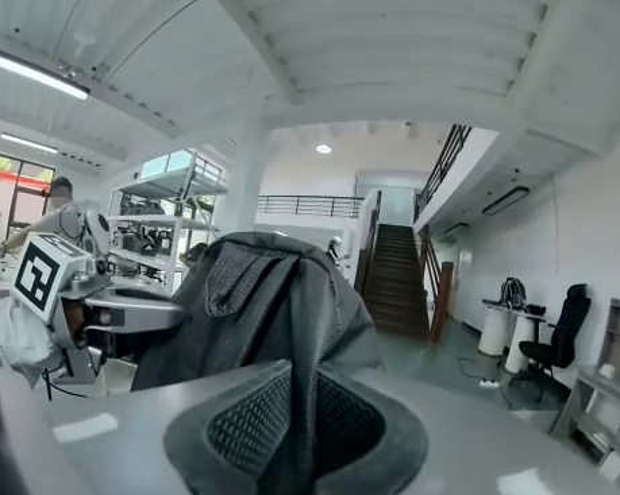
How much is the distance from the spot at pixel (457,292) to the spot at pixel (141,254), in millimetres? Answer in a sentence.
A string stretched from the spot at pixel (457,292) to the spot at pixel (141,254) would measure 6724 millimetres.
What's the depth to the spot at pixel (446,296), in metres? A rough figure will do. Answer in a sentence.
Measured from the camera, the spot at pixel (446,296) is 2.84 metres away.
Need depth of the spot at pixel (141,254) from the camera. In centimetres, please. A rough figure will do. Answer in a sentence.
The camera sees the spot at pixel (141,254) at a depth of 187 centimetres.
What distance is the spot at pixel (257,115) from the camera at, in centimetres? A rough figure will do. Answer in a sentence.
Measured from the camera, the spot at pixel (257,115) is 190 centimetres away.
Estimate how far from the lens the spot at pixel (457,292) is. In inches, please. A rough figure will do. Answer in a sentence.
The spot at pixel (457,292) has a depth from the camera of 190 inches.
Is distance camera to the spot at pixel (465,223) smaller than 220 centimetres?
nope
